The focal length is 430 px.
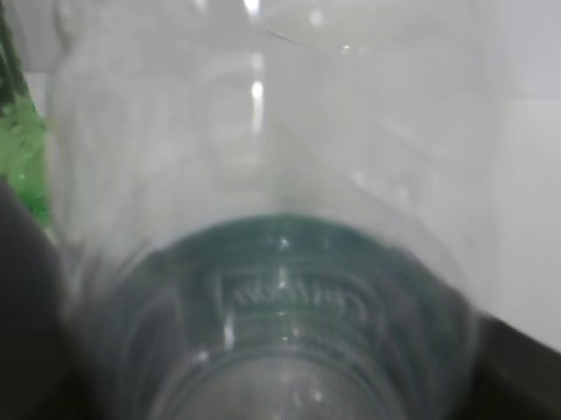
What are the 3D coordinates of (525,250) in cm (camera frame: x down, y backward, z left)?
(2.3, -17.5, -9.8)

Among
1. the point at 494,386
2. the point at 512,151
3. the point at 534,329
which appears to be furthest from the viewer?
the point at 512,151

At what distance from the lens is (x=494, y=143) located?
255 millimetres

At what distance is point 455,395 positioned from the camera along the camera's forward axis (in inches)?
2.83

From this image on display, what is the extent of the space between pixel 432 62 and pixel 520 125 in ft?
0.255

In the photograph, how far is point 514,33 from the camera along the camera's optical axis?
0.944ft

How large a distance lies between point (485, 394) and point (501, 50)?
0.293 metres

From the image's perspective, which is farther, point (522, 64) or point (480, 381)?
point (522, 64)

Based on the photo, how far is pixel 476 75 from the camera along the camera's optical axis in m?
0.307

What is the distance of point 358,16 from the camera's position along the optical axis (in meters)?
0.309

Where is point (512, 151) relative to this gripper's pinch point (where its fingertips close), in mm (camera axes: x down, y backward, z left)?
(-49, -122, -130)

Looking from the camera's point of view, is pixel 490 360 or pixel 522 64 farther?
pixel 522 64

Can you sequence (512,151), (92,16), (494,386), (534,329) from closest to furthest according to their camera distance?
1. (494,386)
2. (534,329)
3. (512,151)
4. (92,16)

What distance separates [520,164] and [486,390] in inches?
7.91

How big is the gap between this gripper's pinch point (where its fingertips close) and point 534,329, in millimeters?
88

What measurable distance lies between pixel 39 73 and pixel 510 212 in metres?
0.377

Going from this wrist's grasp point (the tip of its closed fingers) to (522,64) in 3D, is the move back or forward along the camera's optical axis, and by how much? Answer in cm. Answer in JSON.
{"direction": "forward", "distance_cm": 17.7}

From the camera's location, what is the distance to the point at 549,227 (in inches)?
7.35

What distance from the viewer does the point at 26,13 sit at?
13.70 inches

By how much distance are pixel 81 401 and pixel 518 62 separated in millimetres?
327

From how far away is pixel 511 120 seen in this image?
0.272m

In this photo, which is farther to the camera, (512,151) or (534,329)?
(512,151)

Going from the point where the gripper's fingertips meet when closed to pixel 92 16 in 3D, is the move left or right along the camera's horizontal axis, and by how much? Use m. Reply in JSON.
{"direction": "left", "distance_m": 0.145}

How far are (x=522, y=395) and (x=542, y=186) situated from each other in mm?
184

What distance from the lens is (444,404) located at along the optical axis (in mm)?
76

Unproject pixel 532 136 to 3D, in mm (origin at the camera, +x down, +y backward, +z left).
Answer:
(-34, -255, -147)

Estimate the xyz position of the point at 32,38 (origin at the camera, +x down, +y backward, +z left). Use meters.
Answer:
(-0.130, -0.360, 0.207)
